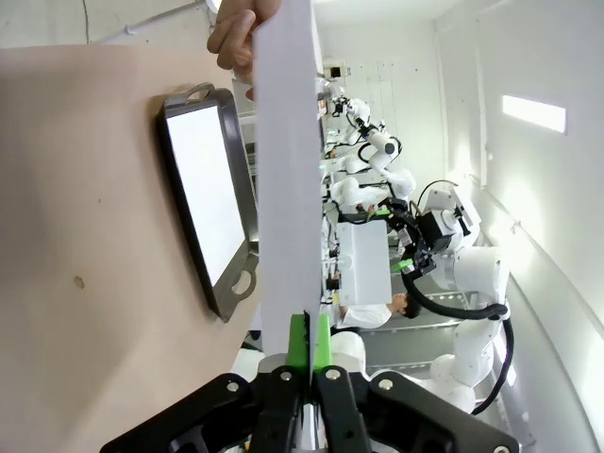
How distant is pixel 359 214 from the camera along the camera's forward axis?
91.68 inches

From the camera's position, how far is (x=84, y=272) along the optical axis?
0.991 ft

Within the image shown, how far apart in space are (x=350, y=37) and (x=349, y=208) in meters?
3.52

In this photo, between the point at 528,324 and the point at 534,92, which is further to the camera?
the point at 528,324

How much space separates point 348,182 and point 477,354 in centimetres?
167.5

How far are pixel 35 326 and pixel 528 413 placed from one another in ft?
12.20

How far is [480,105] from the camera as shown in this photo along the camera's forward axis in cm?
341.6

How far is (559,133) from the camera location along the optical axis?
78.27 inches

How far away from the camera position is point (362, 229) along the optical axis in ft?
7.93

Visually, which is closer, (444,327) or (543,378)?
(543,378)

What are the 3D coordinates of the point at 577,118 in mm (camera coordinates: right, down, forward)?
(1925, -771, 1711)

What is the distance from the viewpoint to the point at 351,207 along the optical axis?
230.4 centimetres

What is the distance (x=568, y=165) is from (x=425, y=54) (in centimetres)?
332.7

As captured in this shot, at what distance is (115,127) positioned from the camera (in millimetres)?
357

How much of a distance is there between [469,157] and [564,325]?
2.71m

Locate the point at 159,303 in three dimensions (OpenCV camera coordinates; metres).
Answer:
(-0.193, 0.101, 0.433)

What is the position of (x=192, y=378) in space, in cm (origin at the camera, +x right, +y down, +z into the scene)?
(-17.2, 24.0, 49.4)

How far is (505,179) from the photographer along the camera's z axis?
3138 mm

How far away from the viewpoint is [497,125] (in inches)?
122.26

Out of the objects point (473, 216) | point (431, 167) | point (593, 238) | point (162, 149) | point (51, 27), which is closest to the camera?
point (162, 149)

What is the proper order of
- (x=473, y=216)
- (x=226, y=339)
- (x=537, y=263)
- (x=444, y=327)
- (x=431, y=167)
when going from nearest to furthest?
(x=473, y=216), (x=226, y=339), (x=537, y=263), (x=444, y=327), (x=431, y=167)

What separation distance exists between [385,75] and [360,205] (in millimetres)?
3364

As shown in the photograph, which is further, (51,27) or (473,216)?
(51,27)
